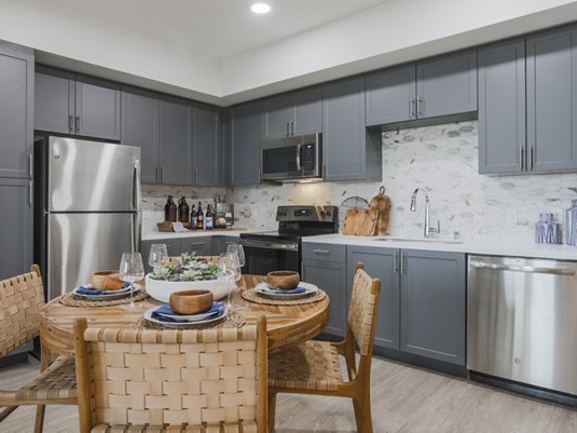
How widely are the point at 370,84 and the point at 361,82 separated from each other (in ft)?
0.31

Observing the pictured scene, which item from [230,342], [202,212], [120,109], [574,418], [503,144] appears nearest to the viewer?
[230,342]

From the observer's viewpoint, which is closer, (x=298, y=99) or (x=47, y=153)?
(x=47, y=153)

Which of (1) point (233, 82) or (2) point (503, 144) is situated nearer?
(2) point (503, 144)

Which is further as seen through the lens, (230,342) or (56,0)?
(56,0)

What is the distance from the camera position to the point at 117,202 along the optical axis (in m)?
3.42

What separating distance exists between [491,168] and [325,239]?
1.35 meters

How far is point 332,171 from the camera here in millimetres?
3852

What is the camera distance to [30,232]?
3.03m

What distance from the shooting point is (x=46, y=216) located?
304 centimetres

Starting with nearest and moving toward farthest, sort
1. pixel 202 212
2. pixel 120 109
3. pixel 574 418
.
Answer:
pixel 574 418 < pixel 120 109 < pixel 202 212

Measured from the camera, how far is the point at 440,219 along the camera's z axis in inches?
139

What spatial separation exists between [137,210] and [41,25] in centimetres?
153

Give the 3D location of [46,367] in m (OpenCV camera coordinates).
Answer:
(-1.09, 0.68, 1.88)

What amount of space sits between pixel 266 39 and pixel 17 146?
7.32 feet

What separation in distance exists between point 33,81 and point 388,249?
2.91m

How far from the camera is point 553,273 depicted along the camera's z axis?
2440mm

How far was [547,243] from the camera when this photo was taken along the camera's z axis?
294 centimetres

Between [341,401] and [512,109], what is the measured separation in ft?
7.28

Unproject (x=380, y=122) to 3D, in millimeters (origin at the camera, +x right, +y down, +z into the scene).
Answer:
(764, -783, 3529)

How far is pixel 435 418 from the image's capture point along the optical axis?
7.60 ft

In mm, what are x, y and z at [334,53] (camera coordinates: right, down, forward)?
(382, -1342, 3480)

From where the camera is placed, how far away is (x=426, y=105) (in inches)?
128
